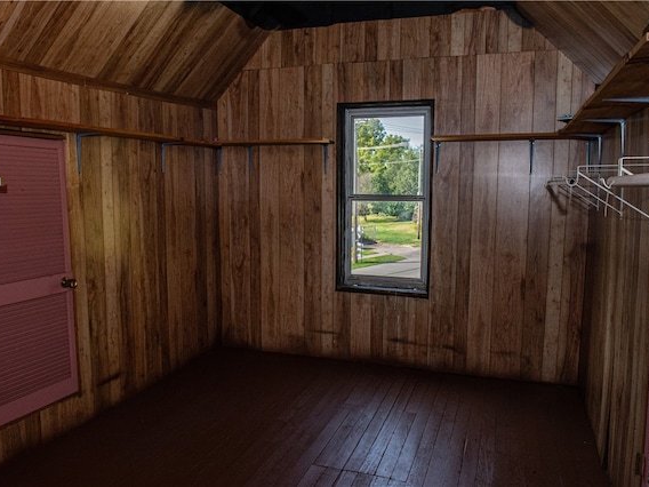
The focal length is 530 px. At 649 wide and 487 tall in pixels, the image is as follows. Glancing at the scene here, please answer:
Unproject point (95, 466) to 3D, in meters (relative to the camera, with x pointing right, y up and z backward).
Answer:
(-1.20, -1.17, -2.76)

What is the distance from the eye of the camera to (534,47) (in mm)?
3690

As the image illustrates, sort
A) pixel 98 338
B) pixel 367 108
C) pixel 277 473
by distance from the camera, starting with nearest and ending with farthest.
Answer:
pixel 277 473 < pixel 98 338 < pixel 367 108

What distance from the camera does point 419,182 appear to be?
4.16m

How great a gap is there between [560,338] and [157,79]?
3410mm

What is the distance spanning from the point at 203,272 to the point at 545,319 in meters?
2.72

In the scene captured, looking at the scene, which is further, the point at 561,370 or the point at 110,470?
the point at 561,370

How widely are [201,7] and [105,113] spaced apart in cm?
90

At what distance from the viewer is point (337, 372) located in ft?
13.6

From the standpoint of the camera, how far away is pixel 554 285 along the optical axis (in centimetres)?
382

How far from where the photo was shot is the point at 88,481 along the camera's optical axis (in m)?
2.63

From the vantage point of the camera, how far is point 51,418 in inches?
120

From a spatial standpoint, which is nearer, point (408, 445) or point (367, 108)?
point (408, 445)

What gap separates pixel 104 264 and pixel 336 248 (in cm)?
178

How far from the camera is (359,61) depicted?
411 centimetres

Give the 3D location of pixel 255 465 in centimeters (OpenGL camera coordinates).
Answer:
(-37, -117, -278)

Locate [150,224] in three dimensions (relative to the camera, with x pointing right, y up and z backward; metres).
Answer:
(-1.26, 0.14, -3.81)

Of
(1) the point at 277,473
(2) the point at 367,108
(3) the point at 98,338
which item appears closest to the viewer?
(1) the point at 277,473

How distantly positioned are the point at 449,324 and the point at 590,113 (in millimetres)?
2035

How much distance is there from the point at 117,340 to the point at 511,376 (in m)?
2.85

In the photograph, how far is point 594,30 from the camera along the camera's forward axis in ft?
8.56

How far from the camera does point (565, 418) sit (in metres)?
3.33

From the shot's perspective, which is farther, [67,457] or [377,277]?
[377,277]
